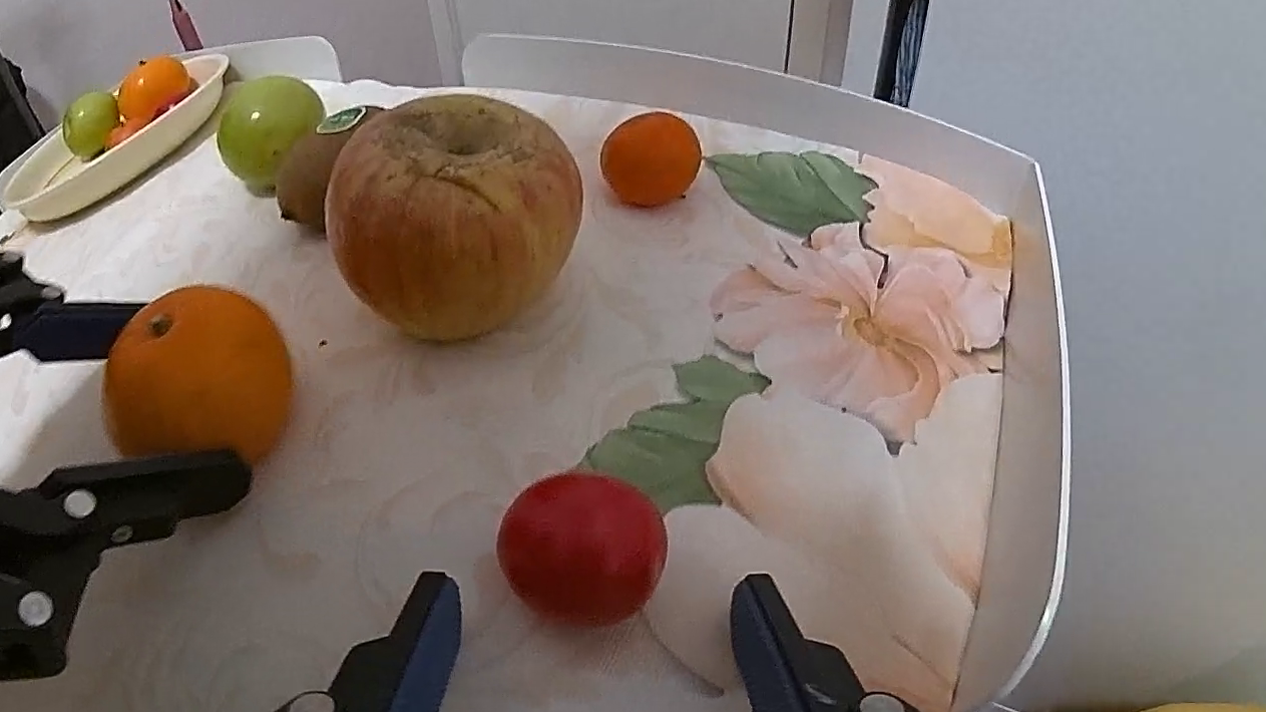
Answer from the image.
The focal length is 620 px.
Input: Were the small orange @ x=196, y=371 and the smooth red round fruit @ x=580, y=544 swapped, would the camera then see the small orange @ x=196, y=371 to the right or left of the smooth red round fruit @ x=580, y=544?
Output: Right
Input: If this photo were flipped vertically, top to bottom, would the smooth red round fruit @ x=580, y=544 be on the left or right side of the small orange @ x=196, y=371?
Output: Right
